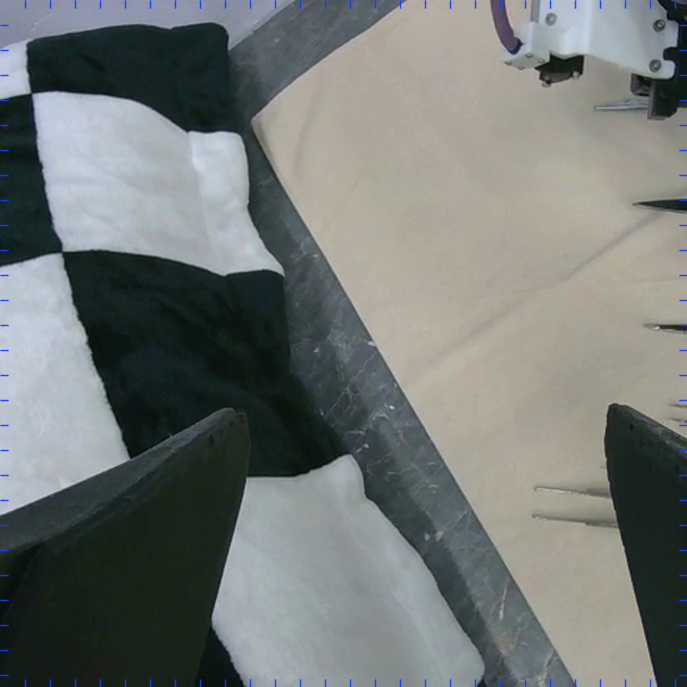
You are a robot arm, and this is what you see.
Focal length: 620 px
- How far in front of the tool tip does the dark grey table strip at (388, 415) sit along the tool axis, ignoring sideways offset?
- 6.0 inches
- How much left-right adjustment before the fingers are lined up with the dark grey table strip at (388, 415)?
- Left: 1.1 inches
